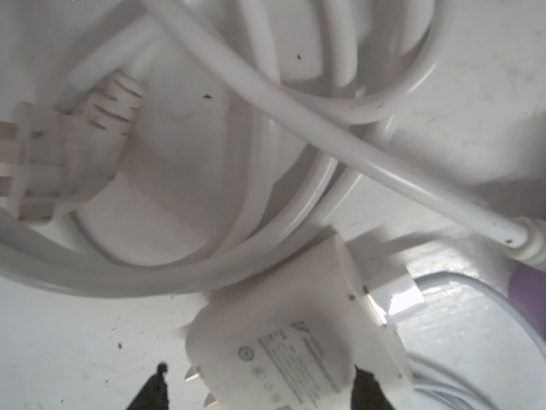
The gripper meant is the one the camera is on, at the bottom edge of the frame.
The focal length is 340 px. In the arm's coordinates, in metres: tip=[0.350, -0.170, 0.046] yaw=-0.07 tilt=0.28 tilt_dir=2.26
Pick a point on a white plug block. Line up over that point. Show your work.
White plug block: pixel (279, 342)
Spot straight below the gripper: (260, 359)
Gap right in the picture ≈ 0.006 m
Gap up in the picture ≈ 0.006 m
Picture right, in the arm's axes = (cos(yaw), sin(yaw)) = (cos(-0.07), sin(-0.07)) = (0.998, -0.070)
Picture up, in the arm's axes = (-sin(yaw), cos(yaw)) = (0.070, 0.998)
Move = gap right × picture right + gap up × picture up = 0.006 × (0.998, -0.070) + 0.006 × (0.070, 0.998) = (0.006, 0.006) m
Goal = tip + move = (0.350, -0.170) + (0.006, 0.006) = (0.356, -0.164) m
Distance to move = √(0.006² + 0.006²) = 0.008 m
Lined up already (within 0.02 m)? 0.008 < 0.02, so yes
